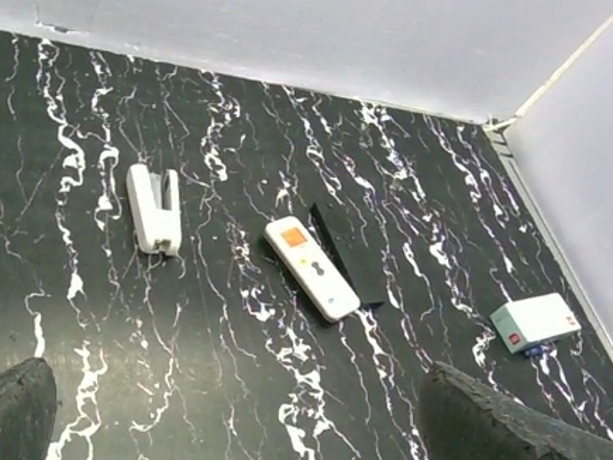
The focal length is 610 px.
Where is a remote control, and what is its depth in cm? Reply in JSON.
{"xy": [299, 251], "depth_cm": 67.3}
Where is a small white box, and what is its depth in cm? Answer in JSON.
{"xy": [531, 321], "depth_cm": 75.6}
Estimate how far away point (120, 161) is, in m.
0.672
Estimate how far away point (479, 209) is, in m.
0.904
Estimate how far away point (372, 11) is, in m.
0.834
